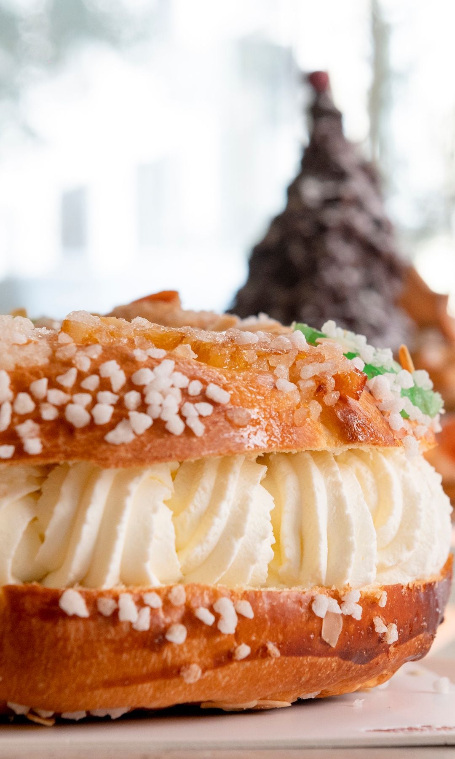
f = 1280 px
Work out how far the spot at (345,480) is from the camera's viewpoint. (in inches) 8.9 inches.
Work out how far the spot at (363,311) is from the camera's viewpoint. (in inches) 19.9 inches.
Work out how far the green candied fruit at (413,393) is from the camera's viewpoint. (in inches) 9.5 inches.
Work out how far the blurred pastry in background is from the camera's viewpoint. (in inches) 19.8 inches.
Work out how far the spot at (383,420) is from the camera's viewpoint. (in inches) 8.9 inches.
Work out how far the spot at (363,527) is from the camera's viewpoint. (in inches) 8.8 inches.
